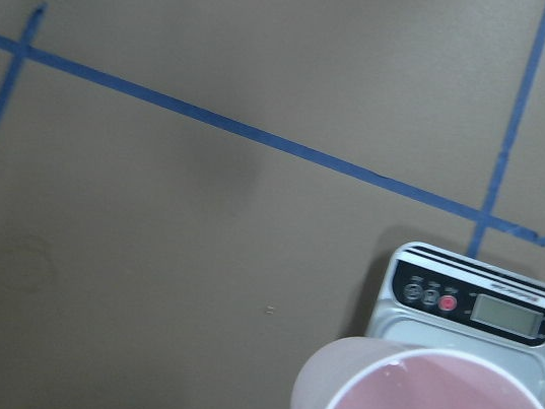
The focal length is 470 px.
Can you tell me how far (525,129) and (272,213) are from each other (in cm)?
22.6

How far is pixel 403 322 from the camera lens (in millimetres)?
358

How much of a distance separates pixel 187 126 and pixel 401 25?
0.646 ft

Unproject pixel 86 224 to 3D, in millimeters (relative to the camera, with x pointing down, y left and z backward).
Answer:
(16, 147, -371)

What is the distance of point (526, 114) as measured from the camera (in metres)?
0.402

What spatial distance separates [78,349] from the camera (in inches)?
14.55

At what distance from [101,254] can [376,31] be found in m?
0.288

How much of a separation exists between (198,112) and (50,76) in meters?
0.119

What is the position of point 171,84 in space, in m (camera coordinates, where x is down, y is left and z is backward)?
(-0.096, 0.082, -0.377)

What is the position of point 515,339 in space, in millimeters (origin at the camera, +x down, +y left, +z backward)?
(107, -193, -380)

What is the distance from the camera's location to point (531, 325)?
381mm

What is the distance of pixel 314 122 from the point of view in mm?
387

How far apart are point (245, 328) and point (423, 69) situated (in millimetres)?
260

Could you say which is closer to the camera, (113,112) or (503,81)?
(113,112)

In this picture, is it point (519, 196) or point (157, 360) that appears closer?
point (157, 360)

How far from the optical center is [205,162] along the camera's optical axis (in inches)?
14.94

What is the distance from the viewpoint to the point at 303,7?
0.388 metres

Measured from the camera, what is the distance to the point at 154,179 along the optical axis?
376 mm

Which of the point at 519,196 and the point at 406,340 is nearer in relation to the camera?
the point at 406,340

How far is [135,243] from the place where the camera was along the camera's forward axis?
37.4 centimetres

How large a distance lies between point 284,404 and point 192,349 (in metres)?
0.087
